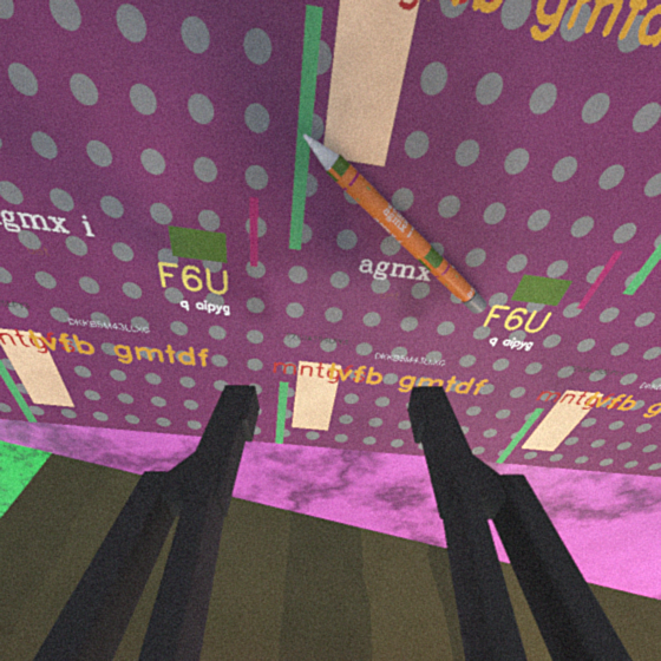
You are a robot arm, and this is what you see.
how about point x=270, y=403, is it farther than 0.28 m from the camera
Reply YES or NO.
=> NO.
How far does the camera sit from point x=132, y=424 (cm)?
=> It's 20.6 cm away.
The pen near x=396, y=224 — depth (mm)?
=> The depth is 125 mm.
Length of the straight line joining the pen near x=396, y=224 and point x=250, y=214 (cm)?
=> About 5.8 cm, straight-line.
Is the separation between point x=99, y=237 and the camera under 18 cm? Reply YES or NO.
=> YES.
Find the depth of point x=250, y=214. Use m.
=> Estimated at 0.130 m.
